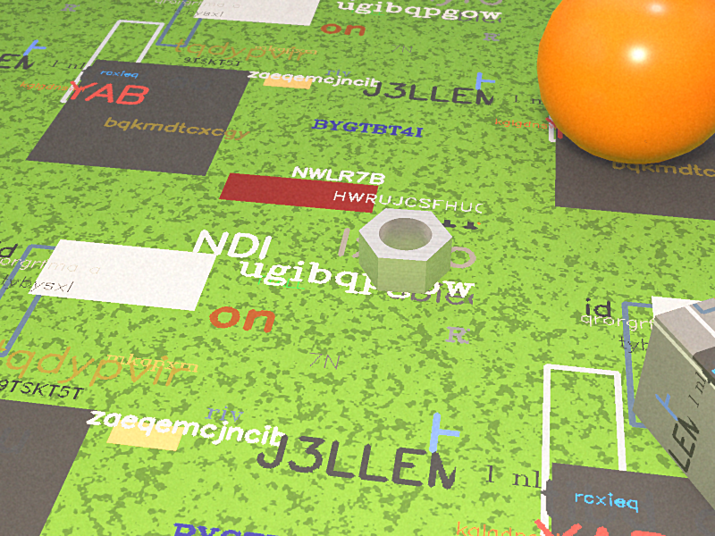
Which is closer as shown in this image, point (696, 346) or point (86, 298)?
point (696, 346)

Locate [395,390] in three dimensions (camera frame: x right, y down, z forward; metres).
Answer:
(0.011, 0.035, 0.299)

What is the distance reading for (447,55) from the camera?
451 millimetres

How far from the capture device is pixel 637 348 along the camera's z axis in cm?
31.2

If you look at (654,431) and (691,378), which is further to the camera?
(654,431)

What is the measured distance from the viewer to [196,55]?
0.451 m

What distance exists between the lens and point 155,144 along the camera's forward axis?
0.397 meters

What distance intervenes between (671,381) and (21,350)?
18.4 centimetres

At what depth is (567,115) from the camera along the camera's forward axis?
36.6 centimetres

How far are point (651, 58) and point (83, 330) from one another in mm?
199

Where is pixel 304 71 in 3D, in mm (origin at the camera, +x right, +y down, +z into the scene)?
(-22, -82, 441)

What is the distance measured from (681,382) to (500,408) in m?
0.051

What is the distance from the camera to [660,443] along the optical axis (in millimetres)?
283

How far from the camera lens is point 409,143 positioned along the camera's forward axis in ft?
1.306

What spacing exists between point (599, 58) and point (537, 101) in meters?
0.074

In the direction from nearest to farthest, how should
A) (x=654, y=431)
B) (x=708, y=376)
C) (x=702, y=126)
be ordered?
(x=708, y=376) < (x=654, y=431) < (x=702, y=126)

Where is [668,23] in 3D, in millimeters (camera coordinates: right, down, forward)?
(101, -79, 342)

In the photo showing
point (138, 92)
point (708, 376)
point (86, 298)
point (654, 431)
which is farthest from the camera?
point (138, 92)

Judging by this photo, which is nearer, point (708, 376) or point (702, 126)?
point (708, 376)

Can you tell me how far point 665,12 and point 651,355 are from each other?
12.8cm

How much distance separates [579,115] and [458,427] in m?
0.129

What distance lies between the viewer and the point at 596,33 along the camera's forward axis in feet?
1.144

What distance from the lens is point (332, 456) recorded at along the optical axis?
0.920ft
